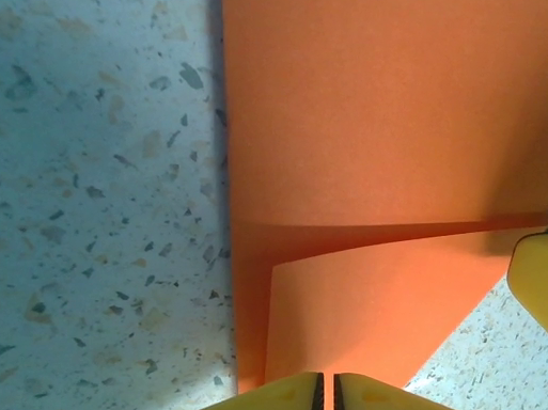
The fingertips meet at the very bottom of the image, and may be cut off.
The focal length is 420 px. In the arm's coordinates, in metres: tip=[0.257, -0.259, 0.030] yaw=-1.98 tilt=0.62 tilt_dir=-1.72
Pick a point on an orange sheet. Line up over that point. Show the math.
Orange sheet: at (401, 114)
Going straight down, the gripper lands at: (294, 358)
Offset right in the picture ≈ 0.028 m
Offset up in the picture ≈ 0.059 m
Picture right, in the arm's axes = (cos(yaw), sin(yaw)) = (cos(-1.98), sin(-1.98)) = (-0.398, -0.917)
Picture up, in the arm's axes = (-sin(yaw), cos(yaw)) = (0.917, -0.398)
Move = offset right * picture right + offset up * picture up = 0.028 * (-0.398, -0.917) + 0.059 * (0.917, -0.398) = (0.043, -0.049) m
Goal = tip + move = (0.257, -0.259) + (0.043, -0.049) = (0.300, -0.308) m
Length of the move = sqrt(0.043^2 + (-0.049)^2) = 0.065 m
Already lined up (within 0.02 m)? 0.065 >= 0.02, so no
